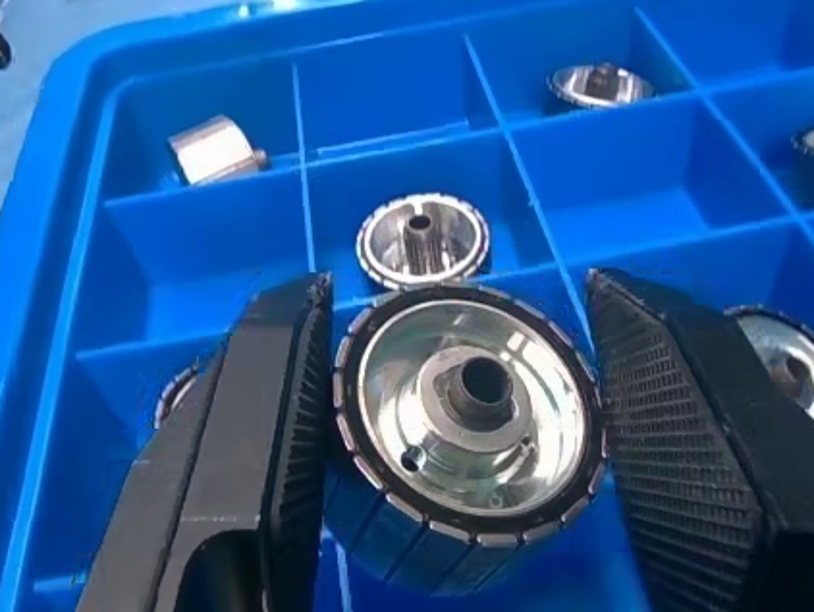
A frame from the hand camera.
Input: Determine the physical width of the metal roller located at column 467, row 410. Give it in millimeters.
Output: 32 mm
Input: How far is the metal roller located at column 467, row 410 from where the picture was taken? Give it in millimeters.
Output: Roughly 86 mm from the viewpoint.
